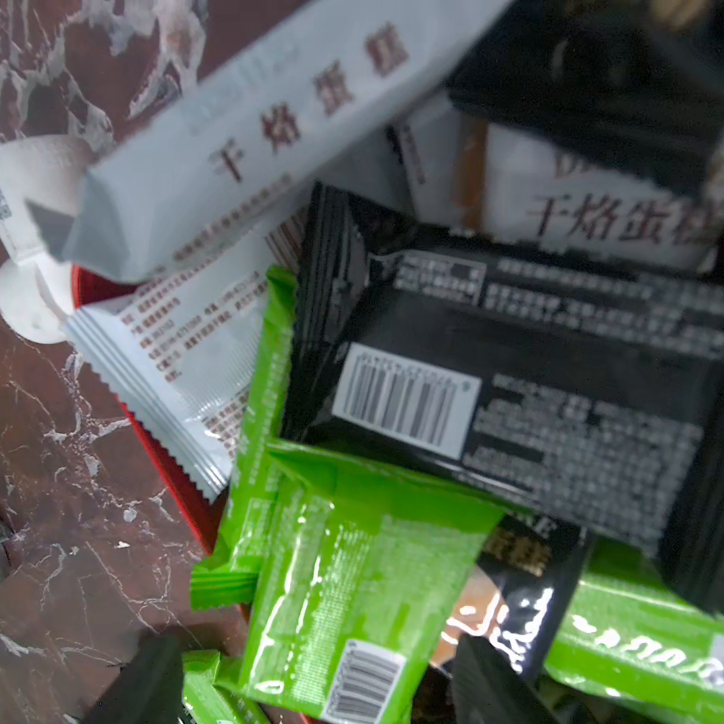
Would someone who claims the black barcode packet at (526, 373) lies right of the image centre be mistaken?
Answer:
no
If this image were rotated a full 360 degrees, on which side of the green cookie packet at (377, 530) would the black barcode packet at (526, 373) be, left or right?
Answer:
right
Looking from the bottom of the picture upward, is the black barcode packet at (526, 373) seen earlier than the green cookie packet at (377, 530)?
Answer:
no
